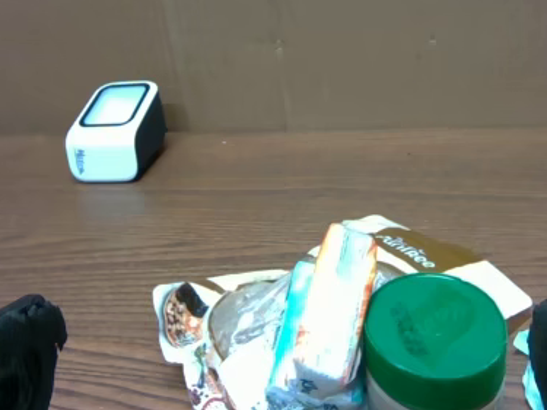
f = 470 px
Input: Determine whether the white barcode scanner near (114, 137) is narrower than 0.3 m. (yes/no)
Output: yes
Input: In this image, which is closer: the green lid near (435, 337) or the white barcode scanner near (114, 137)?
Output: green lid
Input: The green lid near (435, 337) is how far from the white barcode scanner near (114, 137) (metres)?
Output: 0.445
